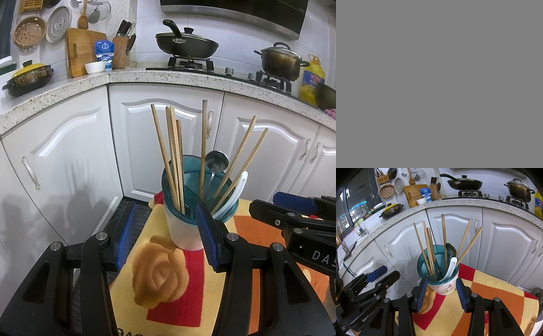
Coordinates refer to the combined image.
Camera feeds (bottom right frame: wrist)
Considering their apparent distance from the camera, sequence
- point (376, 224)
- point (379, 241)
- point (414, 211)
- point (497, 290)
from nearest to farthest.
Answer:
point (497, 290) → point (379, 241) → point (414, 211) → point (376, 224)

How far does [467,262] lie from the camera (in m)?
0.736

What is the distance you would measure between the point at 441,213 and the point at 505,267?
654mm

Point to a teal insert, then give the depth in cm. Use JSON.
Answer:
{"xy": [435, 277], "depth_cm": 26.5}

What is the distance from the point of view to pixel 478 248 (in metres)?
0.557

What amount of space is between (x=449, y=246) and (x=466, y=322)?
245 millimetres

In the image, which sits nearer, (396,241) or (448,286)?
(448,286)

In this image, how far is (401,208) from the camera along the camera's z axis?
660 mm

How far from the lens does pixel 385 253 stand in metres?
0.436

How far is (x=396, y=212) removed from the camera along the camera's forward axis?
2.091ft

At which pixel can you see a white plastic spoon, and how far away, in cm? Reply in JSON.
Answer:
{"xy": [451, 268], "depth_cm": 17.8}

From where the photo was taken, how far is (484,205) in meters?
0.298

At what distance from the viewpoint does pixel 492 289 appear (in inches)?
9.38

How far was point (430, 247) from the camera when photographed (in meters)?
0.245

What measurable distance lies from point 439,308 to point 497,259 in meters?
0.536

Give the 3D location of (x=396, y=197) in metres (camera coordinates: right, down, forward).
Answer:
(-0.570, -0.807, 0.682)

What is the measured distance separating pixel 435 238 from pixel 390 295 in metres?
0.683

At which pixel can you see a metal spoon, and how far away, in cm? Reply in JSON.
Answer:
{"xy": [450, 248], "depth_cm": 21.9}

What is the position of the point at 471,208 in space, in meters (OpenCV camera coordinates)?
(0.184, -0.304, 0.370)

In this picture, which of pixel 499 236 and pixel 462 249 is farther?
pixel 462 249
